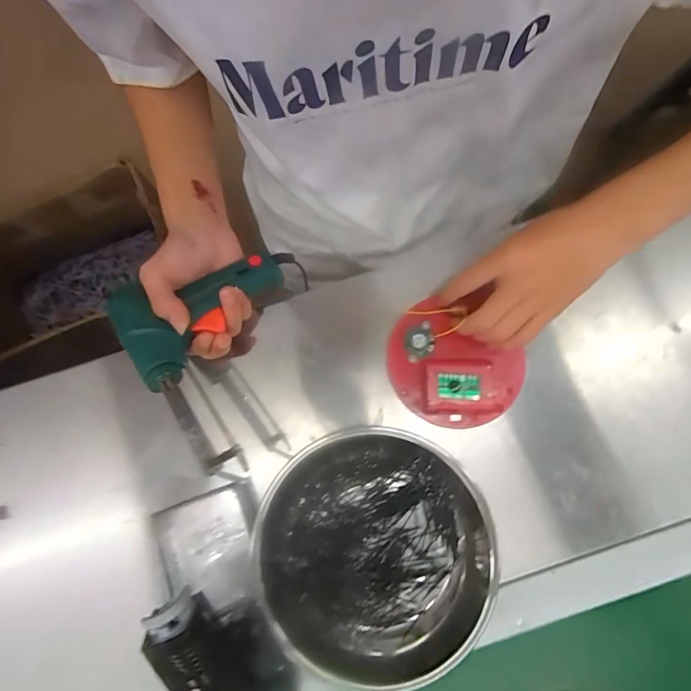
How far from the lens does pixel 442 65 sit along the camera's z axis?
261 millimetres

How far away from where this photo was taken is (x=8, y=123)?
1.44 meters

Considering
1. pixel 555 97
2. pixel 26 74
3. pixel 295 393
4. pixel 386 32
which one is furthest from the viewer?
pixel 26 74

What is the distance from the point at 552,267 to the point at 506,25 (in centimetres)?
16.4

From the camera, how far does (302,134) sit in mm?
312

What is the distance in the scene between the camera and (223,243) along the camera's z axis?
1.252 feet

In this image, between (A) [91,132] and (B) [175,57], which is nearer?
(B) [175,57]

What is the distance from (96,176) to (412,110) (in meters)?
0.86

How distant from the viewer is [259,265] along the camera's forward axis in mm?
379

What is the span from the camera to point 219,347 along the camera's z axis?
347 millimetres

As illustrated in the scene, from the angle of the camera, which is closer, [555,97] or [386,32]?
[386,32]

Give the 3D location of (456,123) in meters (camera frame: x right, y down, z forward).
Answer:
(0.089, -0.178, 0.334)

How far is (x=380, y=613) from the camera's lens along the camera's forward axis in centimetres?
34.7

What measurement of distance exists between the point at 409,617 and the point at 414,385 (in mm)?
193

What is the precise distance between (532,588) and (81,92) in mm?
2042

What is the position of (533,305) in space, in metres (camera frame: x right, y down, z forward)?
(0.152, -0.032, 0.337)

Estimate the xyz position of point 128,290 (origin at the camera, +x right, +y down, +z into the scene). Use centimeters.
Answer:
(-53.6, -13.6, 102.9)

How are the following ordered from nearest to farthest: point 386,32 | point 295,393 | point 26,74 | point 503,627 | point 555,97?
point 386,32, point 503,627, point 555,97, point 295,393, point 26,74

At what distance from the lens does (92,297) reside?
1041 mm

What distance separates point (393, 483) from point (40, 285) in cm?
107.0

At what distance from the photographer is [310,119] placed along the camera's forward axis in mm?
297

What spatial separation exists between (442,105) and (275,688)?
0.46m
